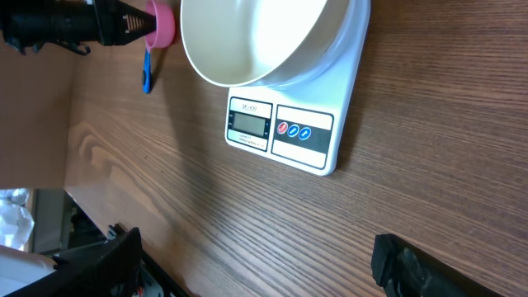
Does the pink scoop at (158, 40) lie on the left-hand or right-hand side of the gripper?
left

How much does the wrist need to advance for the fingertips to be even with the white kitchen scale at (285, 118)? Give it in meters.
0.201 m

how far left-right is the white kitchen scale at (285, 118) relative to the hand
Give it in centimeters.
right by 2.4 cm

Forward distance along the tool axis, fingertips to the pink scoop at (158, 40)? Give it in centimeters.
39.8 cm

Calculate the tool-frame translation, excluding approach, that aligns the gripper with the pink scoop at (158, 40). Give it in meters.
left by 0.171 m, up by 0.051 m

